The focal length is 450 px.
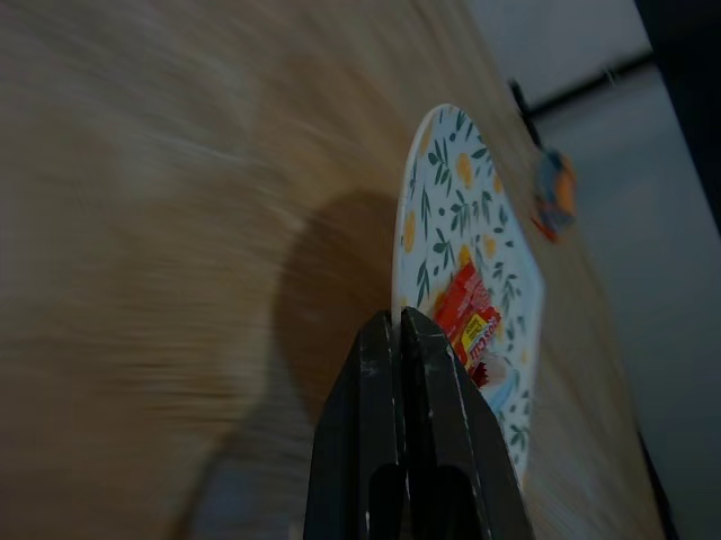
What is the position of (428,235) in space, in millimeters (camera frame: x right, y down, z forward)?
(26, -14, 174)

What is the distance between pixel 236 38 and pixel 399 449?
0.14 m

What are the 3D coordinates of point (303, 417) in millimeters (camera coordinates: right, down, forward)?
(-15, 39, 119)

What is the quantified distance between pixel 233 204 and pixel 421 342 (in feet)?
0.22

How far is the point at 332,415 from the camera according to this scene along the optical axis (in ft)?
0.25

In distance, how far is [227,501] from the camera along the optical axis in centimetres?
9.4

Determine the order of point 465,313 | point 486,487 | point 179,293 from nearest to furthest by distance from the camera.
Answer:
point 486,487, point 179,293, point 465,313

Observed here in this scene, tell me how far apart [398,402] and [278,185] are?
87 millimetres

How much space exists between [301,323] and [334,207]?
0.05 metres

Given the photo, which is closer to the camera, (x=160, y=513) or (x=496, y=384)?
(x=160, y=513)

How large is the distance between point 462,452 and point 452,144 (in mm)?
146

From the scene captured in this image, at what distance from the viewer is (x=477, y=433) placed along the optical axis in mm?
71

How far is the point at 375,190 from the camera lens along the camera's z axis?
0.19m

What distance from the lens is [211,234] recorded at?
11.3 centimetres

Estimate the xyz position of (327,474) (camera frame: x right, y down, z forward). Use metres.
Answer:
(-0.005, 0.030, 0.066)

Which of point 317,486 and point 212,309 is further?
point 212,309

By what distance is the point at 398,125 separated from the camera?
24.0cm

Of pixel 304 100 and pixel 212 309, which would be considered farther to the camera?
pixel 304 100

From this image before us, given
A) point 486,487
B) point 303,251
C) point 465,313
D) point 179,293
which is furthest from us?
point 465,313

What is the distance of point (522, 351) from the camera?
0.27 meters

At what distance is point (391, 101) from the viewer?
9.56 inches

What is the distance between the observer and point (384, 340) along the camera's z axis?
0.09 metres

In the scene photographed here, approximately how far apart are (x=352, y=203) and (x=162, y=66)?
7.9 centimetres
